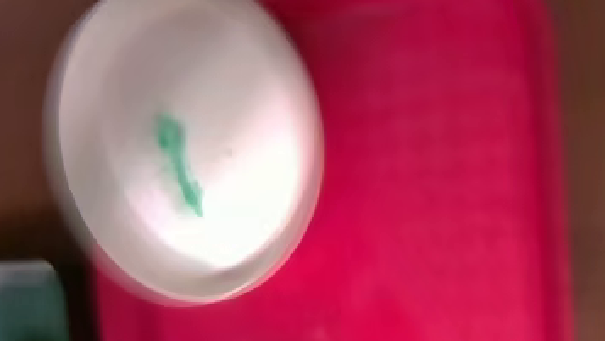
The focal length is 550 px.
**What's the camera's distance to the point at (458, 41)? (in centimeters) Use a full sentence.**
Looking through the camera, the point at (458, 41) is about 28.3 centimeters away.

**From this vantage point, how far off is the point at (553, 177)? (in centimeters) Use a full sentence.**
Along the camera's viewing axis, the point at (553, 177) is 25.6 centimeters out.

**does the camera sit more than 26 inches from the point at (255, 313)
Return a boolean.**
False

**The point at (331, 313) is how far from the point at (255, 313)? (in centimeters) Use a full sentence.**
The point at (331, 313) lies at a distance from the point at (255, 313) of about 5.4 centimeters.

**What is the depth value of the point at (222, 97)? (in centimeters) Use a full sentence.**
Along the camera's viewing axis, the point at (222, 97) is 35.0 centimeters out.

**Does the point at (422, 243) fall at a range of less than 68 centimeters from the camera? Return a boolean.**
True

